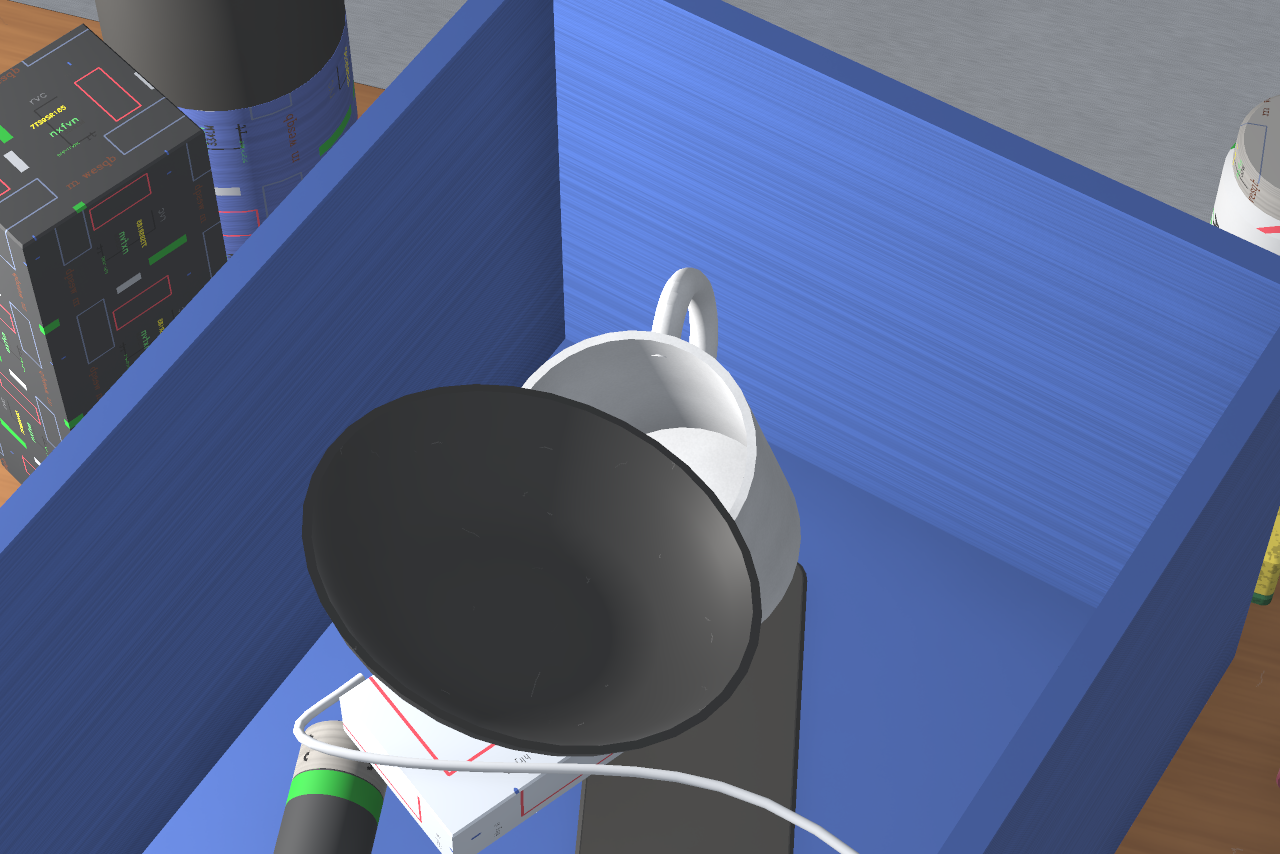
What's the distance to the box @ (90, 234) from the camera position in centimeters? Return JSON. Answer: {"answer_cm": 100.7}
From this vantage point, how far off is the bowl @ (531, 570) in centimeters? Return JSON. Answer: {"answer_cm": 95.1}
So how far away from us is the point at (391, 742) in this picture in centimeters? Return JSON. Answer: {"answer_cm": 102.9}
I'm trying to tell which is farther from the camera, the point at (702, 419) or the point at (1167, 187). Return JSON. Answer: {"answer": "point at (1167, 187)"}
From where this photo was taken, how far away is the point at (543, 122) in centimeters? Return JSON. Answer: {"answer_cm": 108.9}
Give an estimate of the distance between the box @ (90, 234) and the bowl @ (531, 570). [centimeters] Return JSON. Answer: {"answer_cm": 19.3}
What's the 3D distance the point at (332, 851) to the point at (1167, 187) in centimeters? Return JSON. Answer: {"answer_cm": 139.5}
